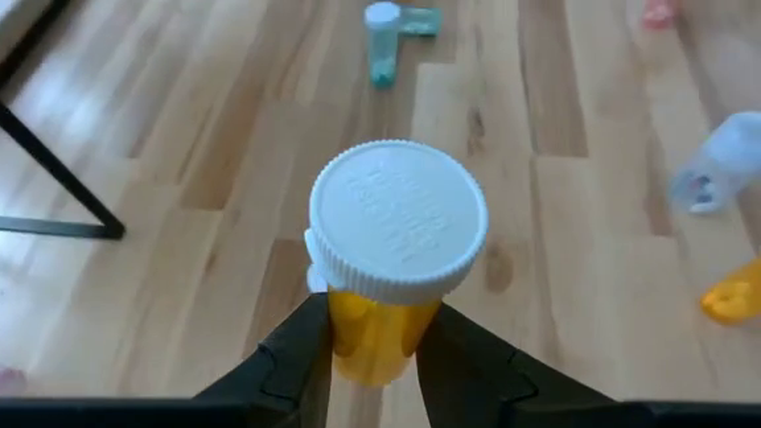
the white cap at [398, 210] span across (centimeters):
2.6
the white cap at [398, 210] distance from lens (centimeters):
6.2
